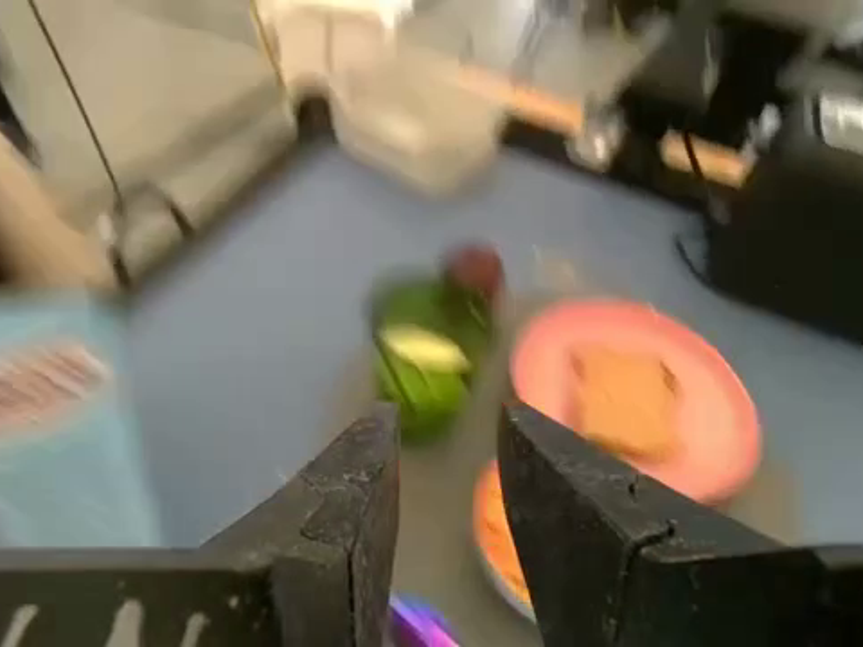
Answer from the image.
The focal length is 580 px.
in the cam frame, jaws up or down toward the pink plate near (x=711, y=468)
down
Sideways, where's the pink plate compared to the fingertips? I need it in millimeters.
right: 222 mm
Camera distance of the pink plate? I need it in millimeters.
441 mm
